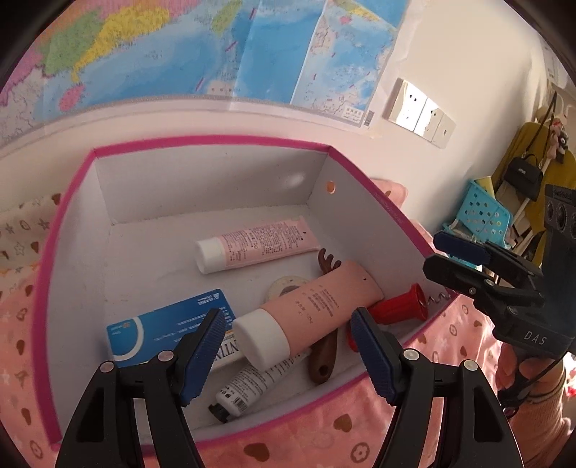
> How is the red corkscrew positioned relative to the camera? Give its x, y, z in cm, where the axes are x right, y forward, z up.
10.1, 17.9, -4.8
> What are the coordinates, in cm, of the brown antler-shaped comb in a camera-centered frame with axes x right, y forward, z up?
3.1, 18.1, -9.2
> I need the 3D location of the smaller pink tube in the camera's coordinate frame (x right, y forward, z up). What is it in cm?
-3.4, 22.0, 0.8
